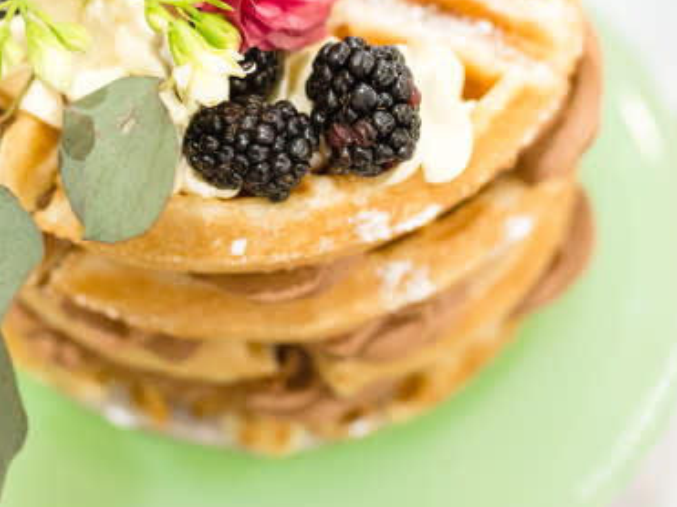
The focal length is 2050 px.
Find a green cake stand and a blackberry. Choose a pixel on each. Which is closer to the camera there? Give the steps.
Green cake stand: at (225, 500), depth ≈ 52.2 cm
Blackberry: at (364, 106), depth ≈ 45.5 cm
Comparison: 45.5 < 52.2
Closer to the camera: blackberry
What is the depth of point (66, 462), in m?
0.53
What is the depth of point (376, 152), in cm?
45.8
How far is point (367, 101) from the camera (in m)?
0.45
